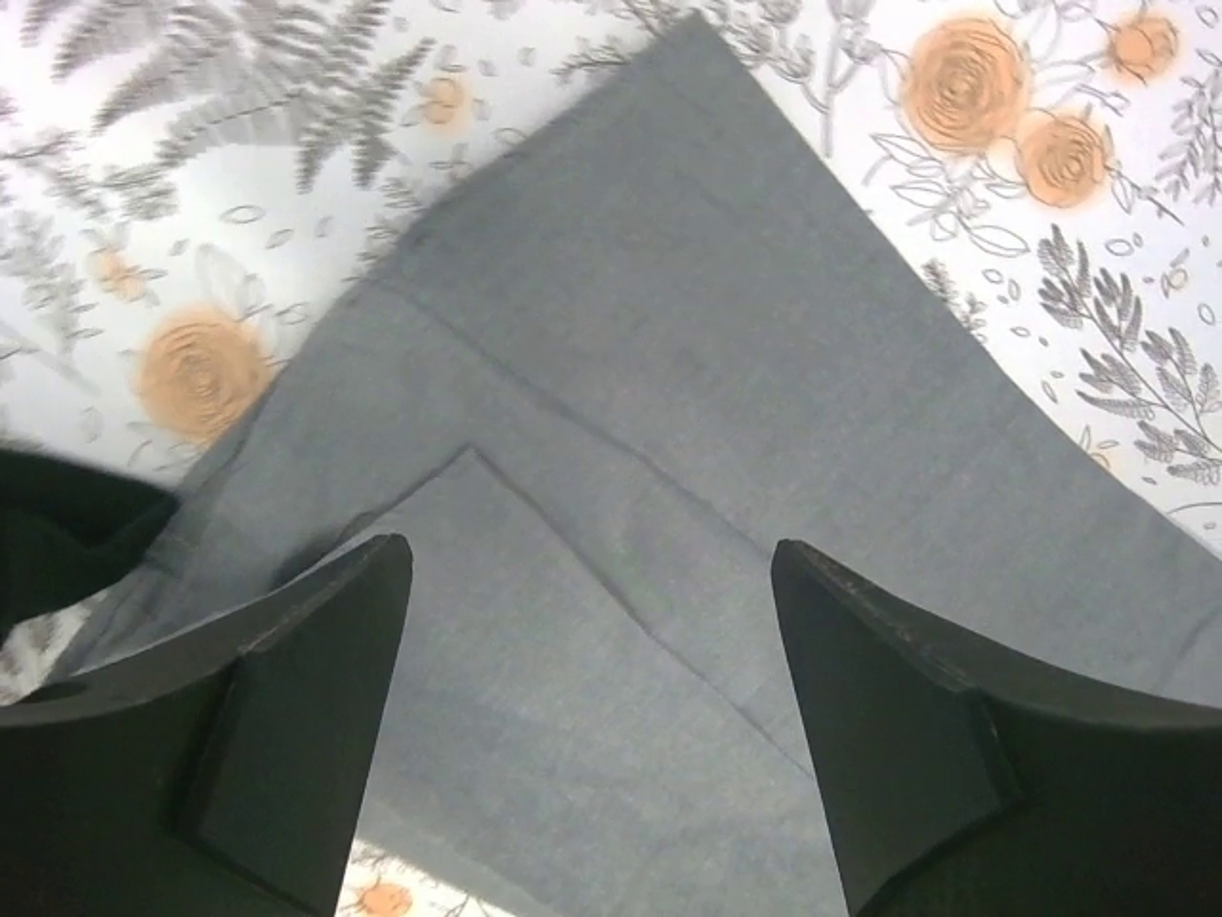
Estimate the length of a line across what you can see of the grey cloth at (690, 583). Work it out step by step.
Real size ≈ 28.2 cm
Endpoints: (406, 854), (960, 328)
Size in pixels = √((960 − 406)² + (854 − 328)²) = 764 px
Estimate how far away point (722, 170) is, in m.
0.24
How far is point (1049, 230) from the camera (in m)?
0.24
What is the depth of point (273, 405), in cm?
25.3
